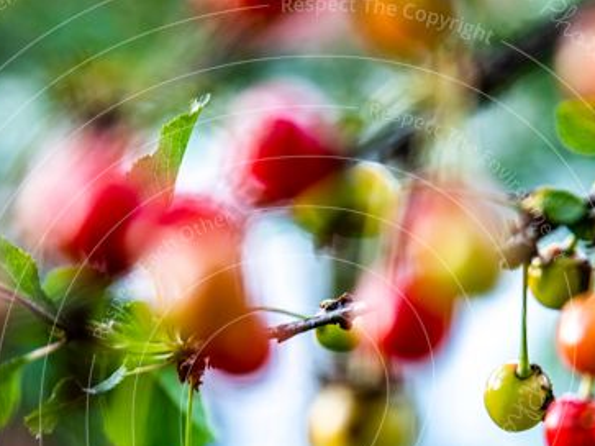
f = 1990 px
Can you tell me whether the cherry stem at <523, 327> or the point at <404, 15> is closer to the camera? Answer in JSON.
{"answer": "cherry stem at <523, 327>"}
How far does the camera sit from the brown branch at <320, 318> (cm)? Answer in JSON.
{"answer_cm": 25.3}
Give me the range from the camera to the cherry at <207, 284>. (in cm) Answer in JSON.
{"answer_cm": 25.7}
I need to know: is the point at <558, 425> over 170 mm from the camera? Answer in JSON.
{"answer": true}
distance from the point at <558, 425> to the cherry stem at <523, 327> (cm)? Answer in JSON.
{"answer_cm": 1.8}
